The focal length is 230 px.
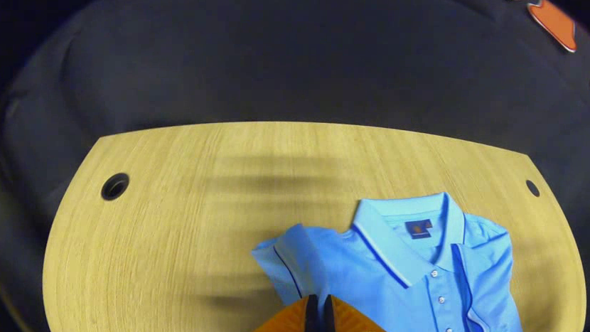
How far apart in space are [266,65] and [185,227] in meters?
0.262

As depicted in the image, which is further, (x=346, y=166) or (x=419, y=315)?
(x=346, y=166)

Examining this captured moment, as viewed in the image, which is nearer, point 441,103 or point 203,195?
point 203,195

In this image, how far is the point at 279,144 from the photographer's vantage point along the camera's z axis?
35.7cm

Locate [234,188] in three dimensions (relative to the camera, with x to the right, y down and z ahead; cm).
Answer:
(-8.0, 3.1, 28.9)

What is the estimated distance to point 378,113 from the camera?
36.6 centimetres

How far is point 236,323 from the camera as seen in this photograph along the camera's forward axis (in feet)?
0.532

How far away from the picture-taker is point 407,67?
27.2 centimetres

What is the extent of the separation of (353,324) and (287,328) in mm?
35

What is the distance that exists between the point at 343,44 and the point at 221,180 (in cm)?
26.2

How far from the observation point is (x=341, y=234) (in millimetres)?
233

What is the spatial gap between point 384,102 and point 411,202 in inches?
7.46

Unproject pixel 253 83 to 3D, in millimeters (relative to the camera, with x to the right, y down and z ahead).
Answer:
(-65, -144, 323)

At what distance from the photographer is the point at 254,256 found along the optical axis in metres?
0.217

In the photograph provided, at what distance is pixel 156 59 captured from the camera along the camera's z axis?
27.1 cm

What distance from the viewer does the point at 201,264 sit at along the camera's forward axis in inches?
8.18

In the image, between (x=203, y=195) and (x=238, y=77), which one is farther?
(x=238, y=77)

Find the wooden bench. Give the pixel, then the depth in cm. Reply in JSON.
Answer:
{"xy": [163, 226], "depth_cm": 24.1}
